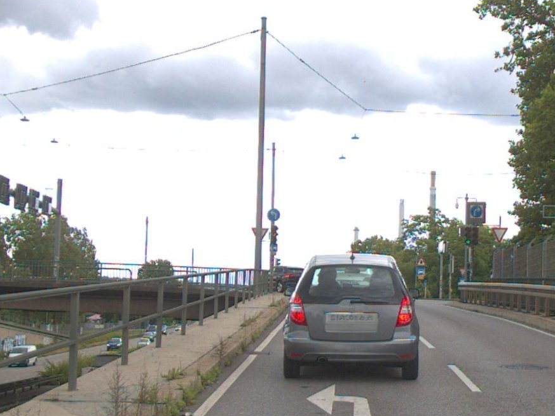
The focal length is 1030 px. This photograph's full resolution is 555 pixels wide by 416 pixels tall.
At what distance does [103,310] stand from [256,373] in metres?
39.6

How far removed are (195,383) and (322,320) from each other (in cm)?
202

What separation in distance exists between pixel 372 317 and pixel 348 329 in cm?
34

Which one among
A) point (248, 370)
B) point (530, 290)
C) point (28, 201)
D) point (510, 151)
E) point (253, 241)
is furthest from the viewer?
point (28, 201)

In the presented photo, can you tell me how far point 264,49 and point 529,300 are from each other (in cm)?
2097

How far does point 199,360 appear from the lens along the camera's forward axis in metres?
13.8

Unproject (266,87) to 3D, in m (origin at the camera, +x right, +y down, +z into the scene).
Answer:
(-0.45, -5.11, 46.35)

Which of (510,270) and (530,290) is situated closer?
(530,290)

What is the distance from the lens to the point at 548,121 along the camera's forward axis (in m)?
30.2

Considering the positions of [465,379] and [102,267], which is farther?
[102,267]

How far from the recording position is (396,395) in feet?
37.6

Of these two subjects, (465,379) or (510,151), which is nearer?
(465,379)

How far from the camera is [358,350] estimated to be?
12308 millimetres

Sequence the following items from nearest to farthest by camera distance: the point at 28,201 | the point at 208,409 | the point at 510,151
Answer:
1. the point at 208,409
2. the point at 510,151
3. the point at 28,201

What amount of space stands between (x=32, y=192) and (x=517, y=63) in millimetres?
37137

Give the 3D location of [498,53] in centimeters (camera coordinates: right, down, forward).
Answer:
(825, -554, 3813)

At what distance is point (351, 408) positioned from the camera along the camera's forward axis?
10.5 m

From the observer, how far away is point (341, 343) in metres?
12.4

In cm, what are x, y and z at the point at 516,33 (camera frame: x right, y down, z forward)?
(950, -665, 4041)

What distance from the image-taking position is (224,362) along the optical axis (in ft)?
46.4

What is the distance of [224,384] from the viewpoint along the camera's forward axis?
12316 mm

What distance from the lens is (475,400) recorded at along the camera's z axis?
11.1 metres

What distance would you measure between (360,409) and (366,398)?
842mm
